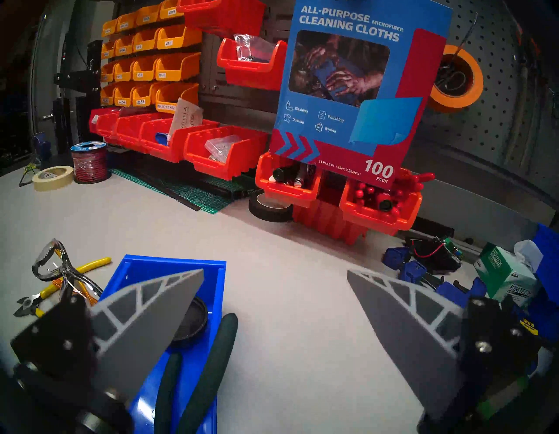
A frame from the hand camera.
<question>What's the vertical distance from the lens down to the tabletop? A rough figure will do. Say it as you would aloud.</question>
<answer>two hundred thirty-three millimetres</answer>
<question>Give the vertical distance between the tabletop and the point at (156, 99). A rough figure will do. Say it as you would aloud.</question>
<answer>one hundred ninety-five millimetres</answer>
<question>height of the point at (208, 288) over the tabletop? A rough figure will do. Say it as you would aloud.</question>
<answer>forty-two millimetres</answer>
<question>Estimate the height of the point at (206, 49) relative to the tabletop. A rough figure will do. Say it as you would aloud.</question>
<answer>three hundred twenty-eight millimetres</answer>
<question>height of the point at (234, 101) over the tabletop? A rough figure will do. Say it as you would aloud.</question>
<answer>two hundred nine millimetres</answer>
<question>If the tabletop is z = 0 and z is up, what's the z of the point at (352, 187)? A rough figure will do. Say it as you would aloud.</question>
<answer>one hundred thirty-six millimetres</answer>
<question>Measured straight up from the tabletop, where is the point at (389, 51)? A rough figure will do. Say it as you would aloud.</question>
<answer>three hundred nine millimetres</answer>
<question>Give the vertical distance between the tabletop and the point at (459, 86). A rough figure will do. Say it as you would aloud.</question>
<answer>three hundred twenty-five millimetres</answer>
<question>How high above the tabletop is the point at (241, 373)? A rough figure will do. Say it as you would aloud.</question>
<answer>zero millimetres</answer>
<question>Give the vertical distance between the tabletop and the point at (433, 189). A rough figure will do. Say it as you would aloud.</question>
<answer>one hundred thirty-eight millimetres</answer>
